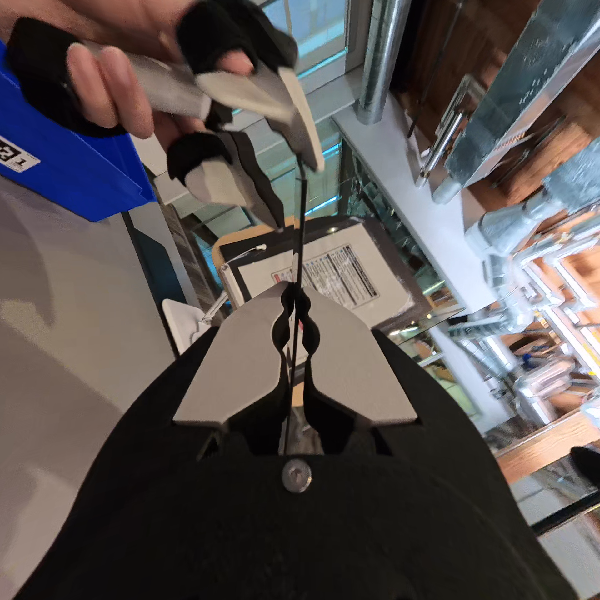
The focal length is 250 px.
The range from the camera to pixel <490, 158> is 2.048 meters.
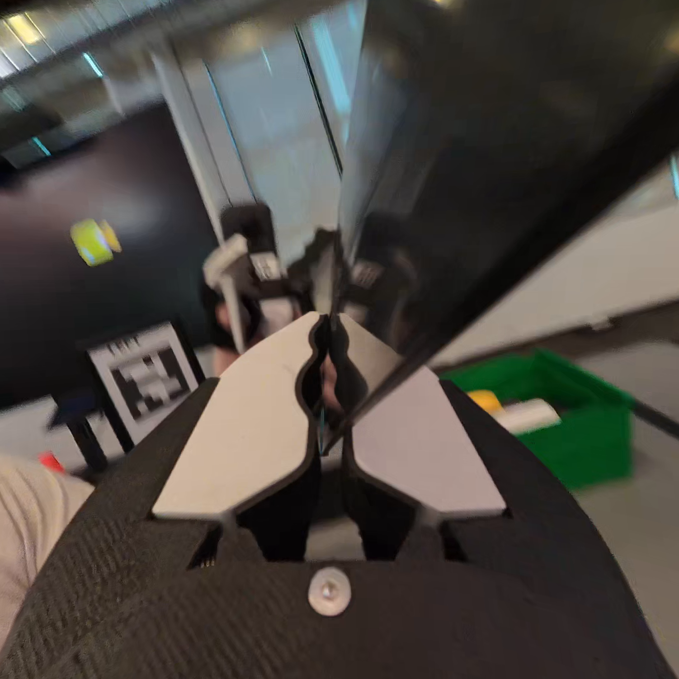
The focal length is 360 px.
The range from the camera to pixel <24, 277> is 1.504 meters.
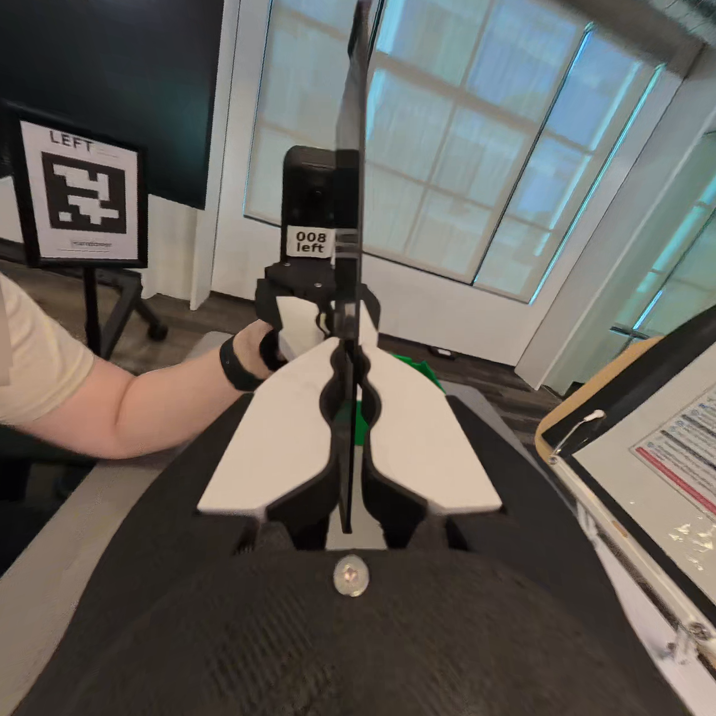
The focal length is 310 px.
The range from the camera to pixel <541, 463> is 2.091 meters.
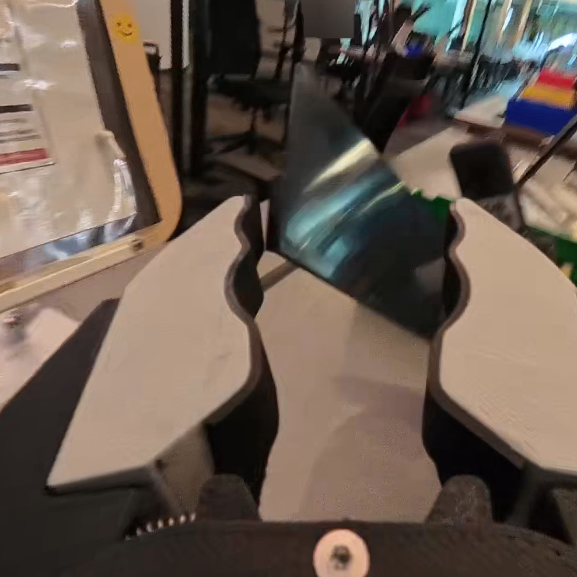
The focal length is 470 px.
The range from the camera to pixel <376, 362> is 0.517 meters.
